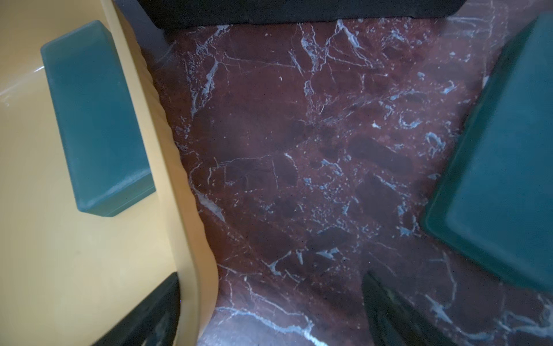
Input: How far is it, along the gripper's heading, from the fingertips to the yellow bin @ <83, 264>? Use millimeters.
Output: 51
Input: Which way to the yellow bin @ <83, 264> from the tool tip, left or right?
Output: left
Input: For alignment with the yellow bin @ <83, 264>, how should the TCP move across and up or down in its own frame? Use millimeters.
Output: 161 to the left, 53 down
